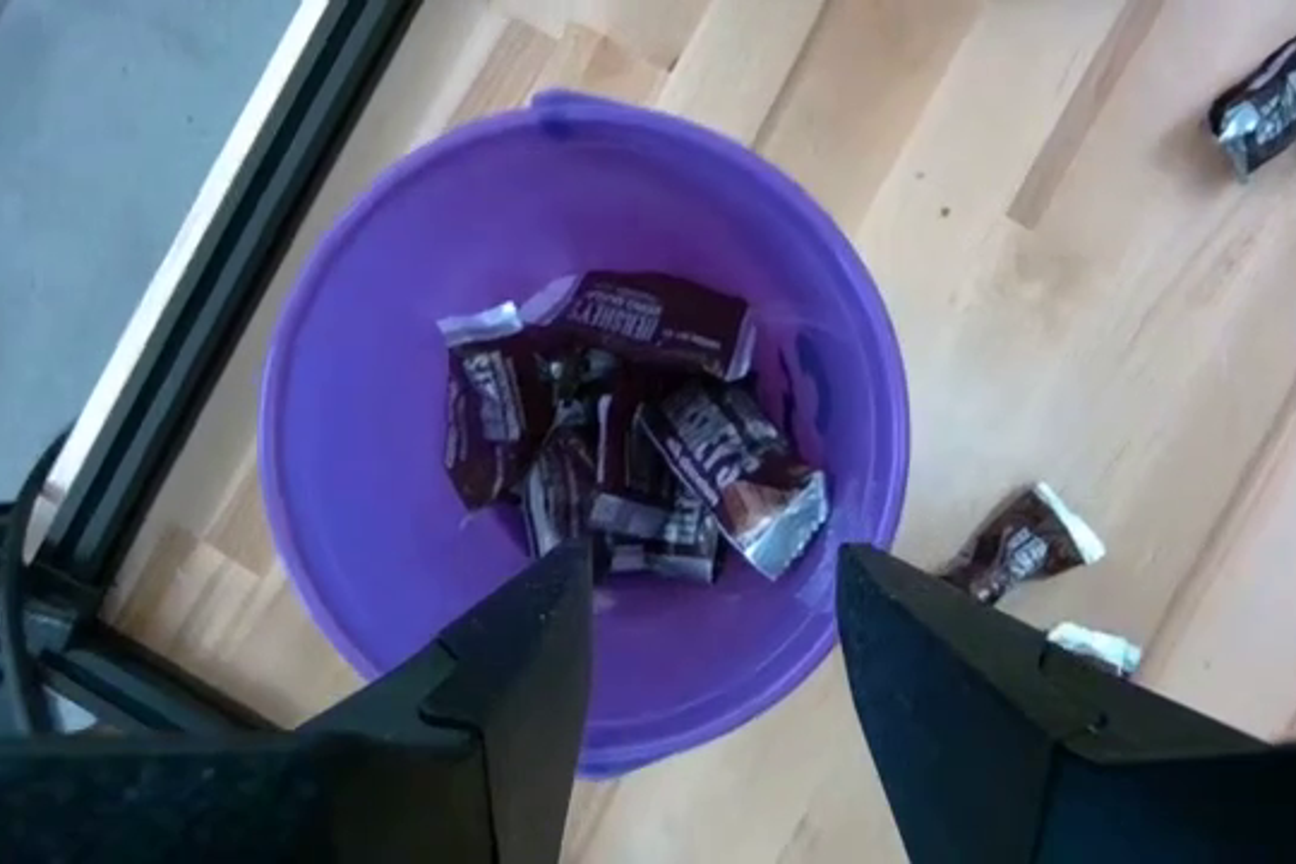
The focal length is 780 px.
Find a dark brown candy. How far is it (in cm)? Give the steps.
Pixel: (714, 433)
Edges: (704, 498), (778, 432)
Size in pixels = sqrt((778 - 704)^2 + (498 - 432)^2) = 99 px
Actual size: about 2.8 cm
Depth = focal length * actual size / size in pixels = 780 * 2.8 / 99 = 22.1 cm
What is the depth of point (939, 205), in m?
0.28
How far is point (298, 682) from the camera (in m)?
0.29
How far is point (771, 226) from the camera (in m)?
0.19
